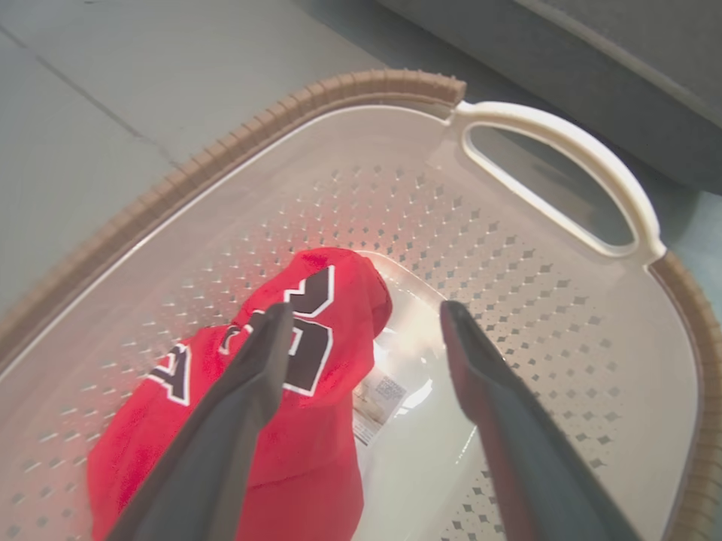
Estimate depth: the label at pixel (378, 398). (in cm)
28 centimeters

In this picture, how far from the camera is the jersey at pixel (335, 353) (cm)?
21 centimeters

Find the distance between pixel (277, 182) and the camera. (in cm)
19 centimeters

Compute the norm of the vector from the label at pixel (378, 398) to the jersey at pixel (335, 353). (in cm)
9 centimeters

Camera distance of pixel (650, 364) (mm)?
161 millimeters

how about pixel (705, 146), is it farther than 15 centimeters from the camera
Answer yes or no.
yes

